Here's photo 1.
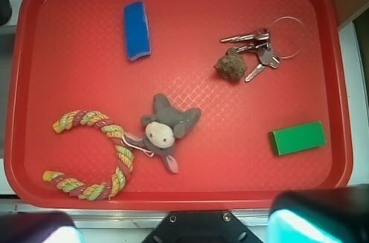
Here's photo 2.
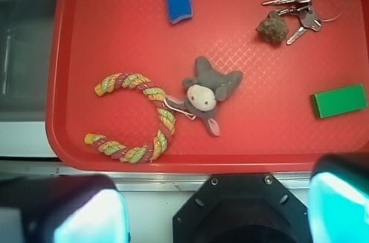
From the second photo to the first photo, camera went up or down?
up
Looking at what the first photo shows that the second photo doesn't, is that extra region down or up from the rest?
up
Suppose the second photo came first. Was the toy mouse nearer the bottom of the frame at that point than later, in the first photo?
no
